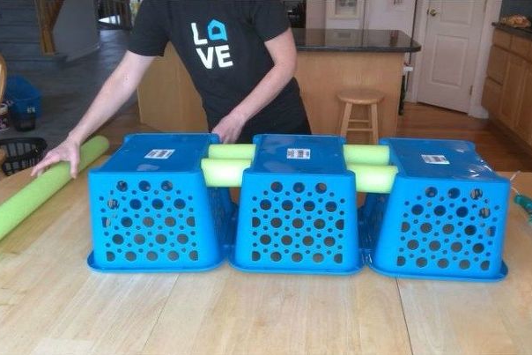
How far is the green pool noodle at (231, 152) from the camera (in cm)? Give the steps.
Endpoints: (208, 150), (255, 151)
True size ~ 9.8 cm
Apparent size = sqrt((255 - 208)**2 + (151 - 150)**2) = 47 px
Focal length ~ 480 px
Distance from the camera = focal length * true size / apparent size = 480 * 9.8 / 47 = 100.1 cm
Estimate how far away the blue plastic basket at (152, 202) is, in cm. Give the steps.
Endpoints: (89, 209), (235, 209)
True size ~ 26.2 cm
Apparent size = 235 - 89 = 146 px
Distance from the camera = focal length * true size / apparent size = 480 * 26.2 / 146 = 86.1 cm
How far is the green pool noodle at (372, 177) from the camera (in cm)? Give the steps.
Endpoints: (347, 168), (397, 169)
True size ~ 8.9 cm
Apparent size = sqrt((397 - 347)**2 + (169 - 168)**2) = 50 px
Distance from the camera = focal length * true size / apparent size = 480 * 8.9 / 50 = 85.4 cm
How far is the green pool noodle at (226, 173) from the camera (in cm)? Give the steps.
Endpoints: (201, 164), (250, 165)
True size ~ 9.0 cm
Apparent size = sqrt((250 - 201)**2 + (165 - 164)**2) = 49 px
Distance from the camera = focal length * true size / apparent size = 480 * 9.0 / 49 = 88.2 cm
